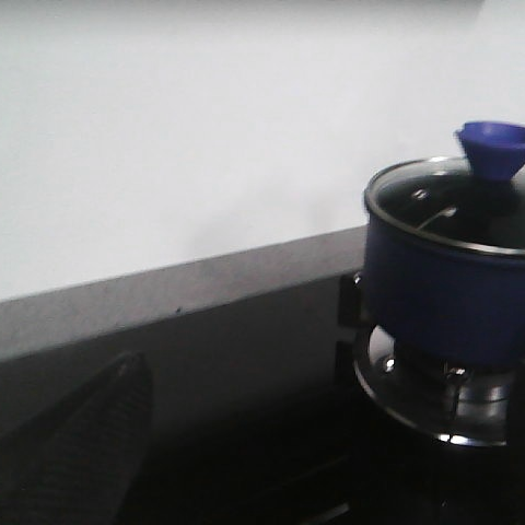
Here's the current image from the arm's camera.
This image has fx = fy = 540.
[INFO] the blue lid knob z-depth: 13.4in
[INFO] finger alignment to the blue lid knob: Right 4.2in and up 0.3in
